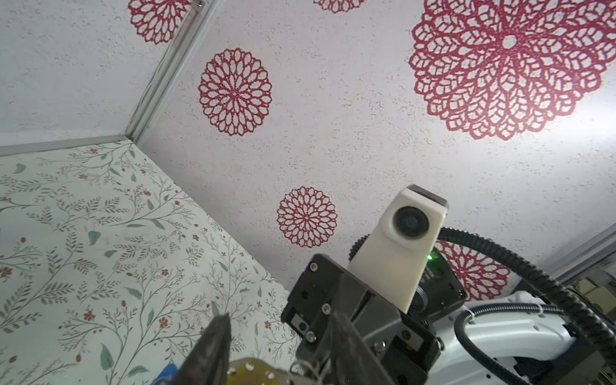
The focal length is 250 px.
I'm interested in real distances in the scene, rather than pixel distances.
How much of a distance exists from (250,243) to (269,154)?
0.27 m

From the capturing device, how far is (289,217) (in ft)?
2.38

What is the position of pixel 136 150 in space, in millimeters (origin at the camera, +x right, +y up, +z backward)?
(-464, 105, -628)

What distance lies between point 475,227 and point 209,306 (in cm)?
64.8

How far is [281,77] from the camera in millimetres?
628

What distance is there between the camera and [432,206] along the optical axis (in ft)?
0.58

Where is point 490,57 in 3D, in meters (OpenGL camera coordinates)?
(0.385, 0.271, -0.580)

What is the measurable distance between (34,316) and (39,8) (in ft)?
1.36

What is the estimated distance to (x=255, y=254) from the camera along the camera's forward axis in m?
0.77

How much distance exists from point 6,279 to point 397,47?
0.78 m

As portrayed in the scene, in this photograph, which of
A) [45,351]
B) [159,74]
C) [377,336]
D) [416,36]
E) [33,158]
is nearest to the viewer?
[377,336]

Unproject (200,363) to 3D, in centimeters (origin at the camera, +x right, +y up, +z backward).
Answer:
(-3.0, -4.3, -6.7)

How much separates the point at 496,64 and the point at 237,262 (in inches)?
28.39

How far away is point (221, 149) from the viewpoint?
695 millimetres

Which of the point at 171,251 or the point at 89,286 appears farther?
the point at 171,251

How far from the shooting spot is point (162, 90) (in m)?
0.65

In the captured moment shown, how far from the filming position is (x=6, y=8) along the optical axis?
0.963ft

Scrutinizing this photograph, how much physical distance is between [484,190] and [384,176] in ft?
0.75

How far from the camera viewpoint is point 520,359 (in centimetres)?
37.9

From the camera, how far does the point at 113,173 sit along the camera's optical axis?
521 millimetres

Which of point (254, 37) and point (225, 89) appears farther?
point (225, 89)

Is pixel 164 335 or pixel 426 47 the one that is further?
pixel 426 47

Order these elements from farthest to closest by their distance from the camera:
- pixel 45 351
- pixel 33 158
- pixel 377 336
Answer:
pixel 33 158
pixel 45 351
pixel 377 336
